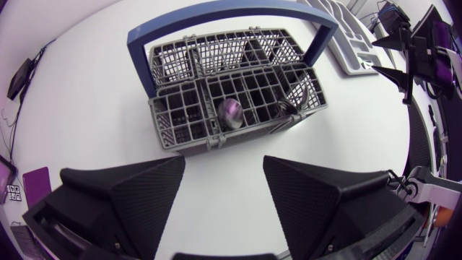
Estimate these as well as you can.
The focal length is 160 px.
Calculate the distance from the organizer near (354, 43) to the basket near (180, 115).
around 60.1 cm
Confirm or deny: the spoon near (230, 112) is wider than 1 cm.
yes
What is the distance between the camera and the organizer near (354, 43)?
around 38.9 cm
